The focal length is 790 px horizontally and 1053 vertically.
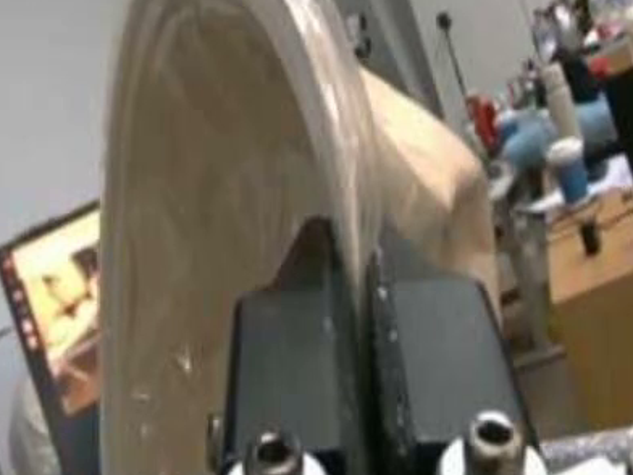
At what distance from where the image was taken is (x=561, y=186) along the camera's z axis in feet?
6.271

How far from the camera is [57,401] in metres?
1.294

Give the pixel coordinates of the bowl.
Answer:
(233, 152)

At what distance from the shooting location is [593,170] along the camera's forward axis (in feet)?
6.573

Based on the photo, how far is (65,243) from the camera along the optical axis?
1.302 meters

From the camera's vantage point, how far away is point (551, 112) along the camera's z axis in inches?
86.58

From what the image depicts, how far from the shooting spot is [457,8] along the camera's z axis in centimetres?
540.5

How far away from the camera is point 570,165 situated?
1.886 m
